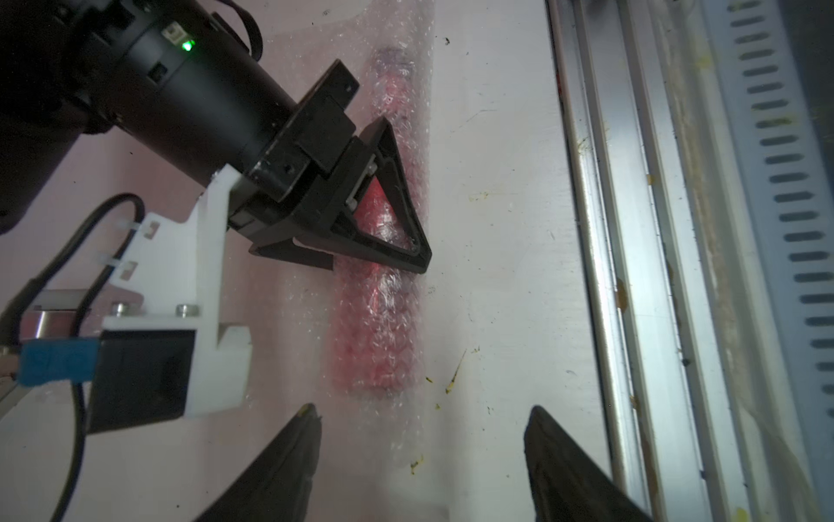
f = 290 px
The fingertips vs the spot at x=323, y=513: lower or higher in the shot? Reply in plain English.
The fingertips are higher in the shot.
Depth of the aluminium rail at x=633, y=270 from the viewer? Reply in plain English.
Somewhere near 18.3 centimeters.
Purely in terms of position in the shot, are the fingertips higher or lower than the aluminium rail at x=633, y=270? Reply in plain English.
The fingertips are lower in the shot.
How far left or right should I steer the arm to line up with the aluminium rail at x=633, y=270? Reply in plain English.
Should be 13.5 centimeters right.
